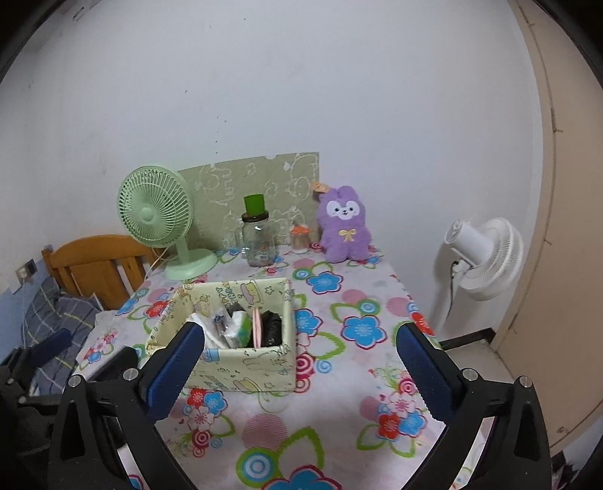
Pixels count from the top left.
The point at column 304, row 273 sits 58 cm from the camera.
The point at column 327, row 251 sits 62 cm from the camera.
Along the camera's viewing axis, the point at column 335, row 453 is 20 cm out.
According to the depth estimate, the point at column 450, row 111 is 54 cm from the camera.
